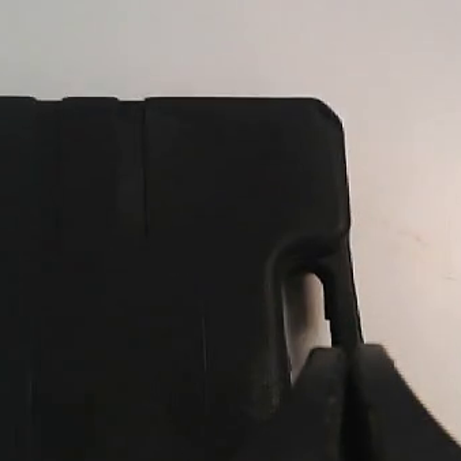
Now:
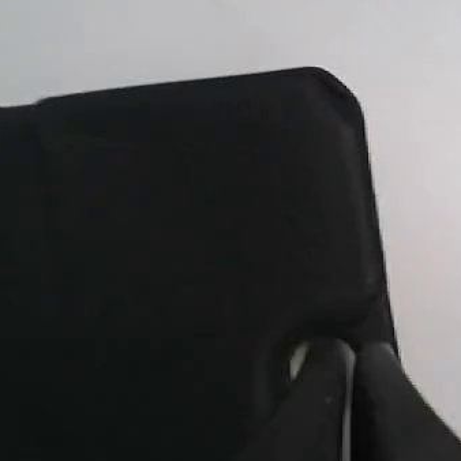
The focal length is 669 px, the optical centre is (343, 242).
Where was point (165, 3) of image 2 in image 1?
[444, 78]
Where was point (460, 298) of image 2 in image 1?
out of view
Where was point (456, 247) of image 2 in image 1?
out of view
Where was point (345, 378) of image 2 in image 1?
on the gripper
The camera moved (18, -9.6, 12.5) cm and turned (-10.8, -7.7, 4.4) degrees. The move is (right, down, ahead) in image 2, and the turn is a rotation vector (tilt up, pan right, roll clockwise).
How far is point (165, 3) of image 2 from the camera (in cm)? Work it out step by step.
Match in image 1: (444, 78)
Lens distortion: small
Corrected for the turn = (444, 78) rotated by (10.8, 7.7, -4.4) degrees = (530, -83)
Disparity in x = 530 − 165 = 365 px
Pixels from centre = 530 − 343 = 187 px
Depth = (focal length × move right − pixels from centre × move ahead) / disparity = (669 × 18 − 187 × 12.5) / 365 = (12042 − 2337.5) / 365 = 9704.5 / 365 = 26.6 cm
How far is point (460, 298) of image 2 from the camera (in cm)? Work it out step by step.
Match in image 1: out of view, so can't triangulate
Depth ≈ 26.7 cm
